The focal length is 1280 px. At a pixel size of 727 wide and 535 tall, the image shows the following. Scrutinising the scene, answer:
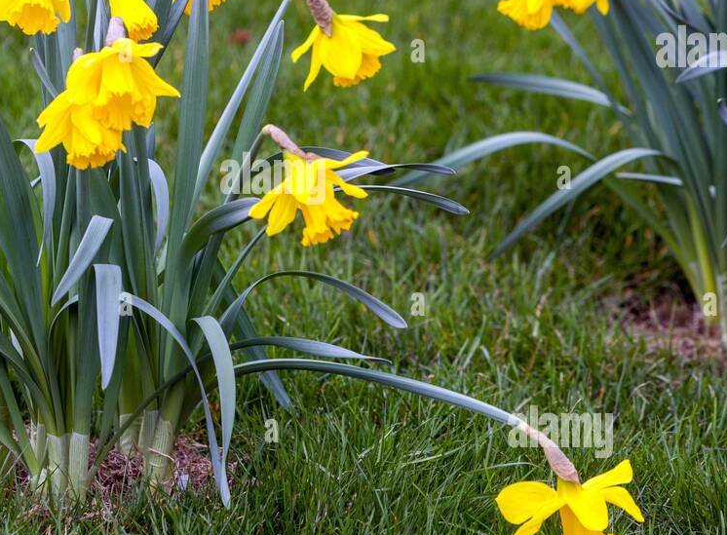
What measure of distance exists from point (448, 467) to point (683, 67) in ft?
3.75

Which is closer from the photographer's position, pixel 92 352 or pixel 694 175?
pixel 92 352

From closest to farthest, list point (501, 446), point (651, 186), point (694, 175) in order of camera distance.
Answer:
point (501, 446) < point (694, 175) < point (651, 186)

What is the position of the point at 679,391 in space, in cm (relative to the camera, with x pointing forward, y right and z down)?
(280, 68, 26)

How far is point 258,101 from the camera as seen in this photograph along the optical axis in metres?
2.16

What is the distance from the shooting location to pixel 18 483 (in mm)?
2202

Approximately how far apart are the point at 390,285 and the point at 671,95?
783mm

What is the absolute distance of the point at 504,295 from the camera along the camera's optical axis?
3.10 meters

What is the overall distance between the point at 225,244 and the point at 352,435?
1.00m

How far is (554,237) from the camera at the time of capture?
3438 mm

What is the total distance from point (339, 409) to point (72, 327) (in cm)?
65

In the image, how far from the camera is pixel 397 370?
2.78 m

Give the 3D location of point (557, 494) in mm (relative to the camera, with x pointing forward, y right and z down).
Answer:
(2020, 300, 352)

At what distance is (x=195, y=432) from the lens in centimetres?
253

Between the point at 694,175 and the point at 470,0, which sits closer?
the point at 694,175

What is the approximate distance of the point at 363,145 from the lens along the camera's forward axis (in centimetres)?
364

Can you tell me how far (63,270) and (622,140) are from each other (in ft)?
6.85

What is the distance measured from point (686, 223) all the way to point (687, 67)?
1.41 feet

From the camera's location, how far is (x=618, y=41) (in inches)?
118

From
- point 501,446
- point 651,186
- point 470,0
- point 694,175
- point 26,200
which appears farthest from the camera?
point 470,0

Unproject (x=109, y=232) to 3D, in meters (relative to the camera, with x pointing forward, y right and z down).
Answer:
(2.06, -0.41, -0.06)

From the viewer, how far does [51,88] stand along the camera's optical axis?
1.98 metres
